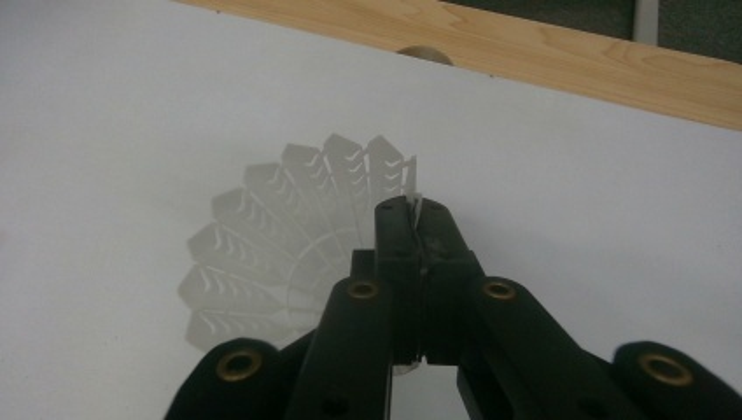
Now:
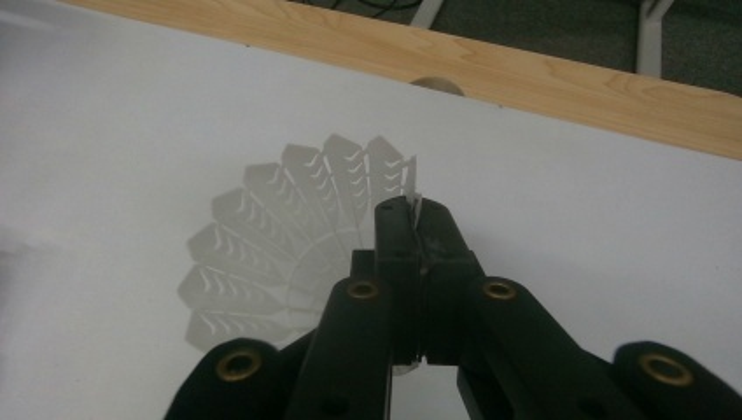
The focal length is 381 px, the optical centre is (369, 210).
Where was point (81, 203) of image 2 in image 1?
[32, 184]
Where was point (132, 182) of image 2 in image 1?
[89, 161]
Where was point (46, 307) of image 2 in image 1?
out of view
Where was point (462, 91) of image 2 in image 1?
[451, 61]
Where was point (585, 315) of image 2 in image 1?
[579, 299]
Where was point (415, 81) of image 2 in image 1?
[401, 50]
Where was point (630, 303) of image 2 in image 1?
[627, 285]
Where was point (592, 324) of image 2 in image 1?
[586, 308]
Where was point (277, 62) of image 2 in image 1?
[250, 29]
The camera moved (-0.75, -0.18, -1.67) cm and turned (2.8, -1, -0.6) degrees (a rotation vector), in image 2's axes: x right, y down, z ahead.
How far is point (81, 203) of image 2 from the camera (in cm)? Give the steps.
In image 1: (32, 184)
Lens distortion: small
Without the rotation = (32, 184) rotated by (-2.8, 1, 0.6) degrees = (45, 199)
Disparity in x = 45 - 81 = -36 px
Pixels from centre = 45 - 369 = -324 px
Depth = (focal length * move right - pixels from centre * move ahead) / disparity = (381 * (-0.75) - (-324) * (-1.67)) / (-36) = (-285.75 - 541.08) / (-36) = -826.83 / (-36) = 23.0 cm
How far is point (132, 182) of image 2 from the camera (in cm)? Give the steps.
In image 1: (89, 161)
Lens distortion: small
Without the rotation = (89, 161) rotated by (-2.8, 1, 0.6) degrees = (101, 177)
Disparity in x = 101 - 132 = -31 px
Pixels from centre = 101 - 369 = -268 px
Depth = (focal length * move right - pixels from centre * move ahead) / disparity = (381 * (-0.75) - (-268) * (-1.67)) / (-31) = (-285.75 - 447.56) / (-31) = -733.31 / (-31) = 23.7 cm
